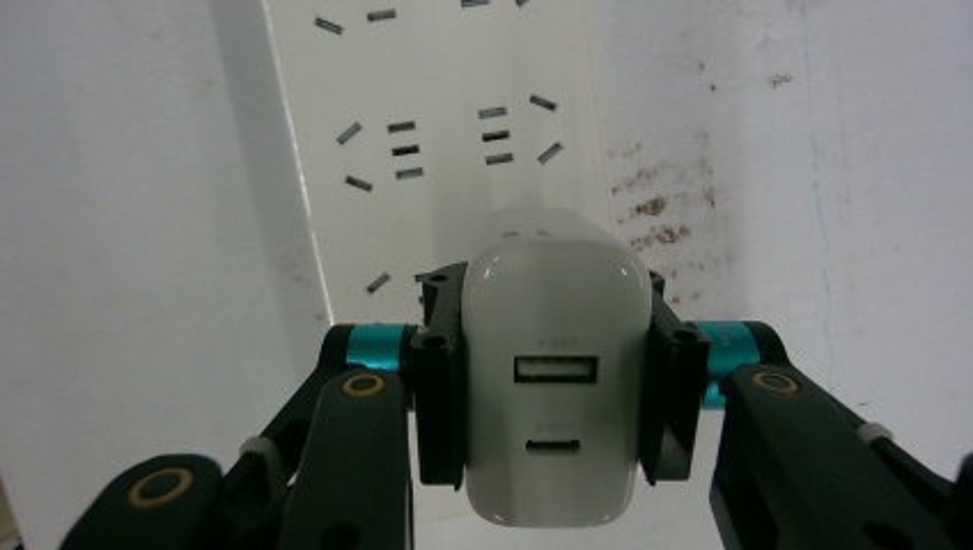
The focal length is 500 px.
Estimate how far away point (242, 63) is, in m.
0.159
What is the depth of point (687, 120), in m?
0.168
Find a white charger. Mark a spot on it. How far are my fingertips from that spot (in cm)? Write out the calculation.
Where the fingertips would meet: at (525, 303), depth ≈ 11.2 cm
White charger: at (556, 285), depth ≈ 7.8 cm
Ahead = object depth - fingertip depth = 7.8 - 11.2 = -3.4 cm
Right of the fingertips ≈ 0.2 cm
Down from the fingertips ≈ -0.5 cm
Total distance = √(ahead² + right² + down²) = √((-3.4)² + 0.2² + (-0.5)²) = 3.4 cm
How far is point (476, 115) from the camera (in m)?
0.137
